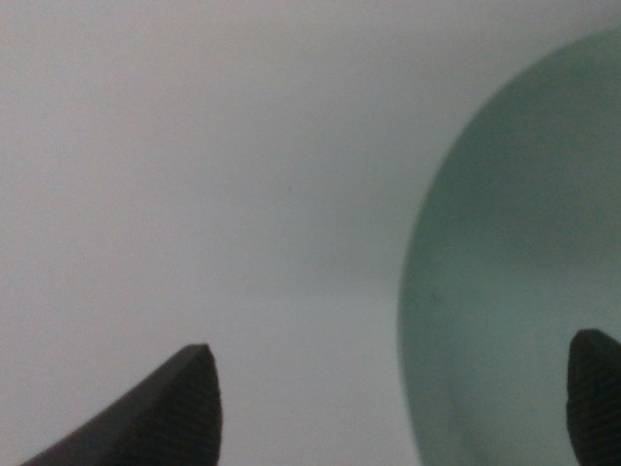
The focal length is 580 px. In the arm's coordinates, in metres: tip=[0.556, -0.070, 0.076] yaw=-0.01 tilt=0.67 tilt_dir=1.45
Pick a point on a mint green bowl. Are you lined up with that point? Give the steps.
Mint green bowl: pixel (613, 206)
Where the gripper would land, going straight down: (388, 384)
Offset right in the picture ~ 0.071 m
Offset up in the picture ~ 0.050 m
Picture right, in the arm's axes = (cos(yaw), sin(yaw)) = (cos(-0.01), sin(-0.01)) = (1.000, -0.010)
Picture up, in the arm's axes = (-sin(yaw), cos(yaw)) = (0.010, 1.000)
Move = offset right * picture right + offset up * picture up = 0.071 * (1.000, -0.010) + 0.050 * (0.010, 1.000) = (0.071, 0.049) m
New position = tip + move = (0.556, -0.070) + (0.071, 0.049) = (0.627, -0.021) m
Length of the move = sqrt(0.071**2 + 0.049**2) = 0.086 m
Lined up (within 0.02 m)? 0.086 >= 0.02, so no
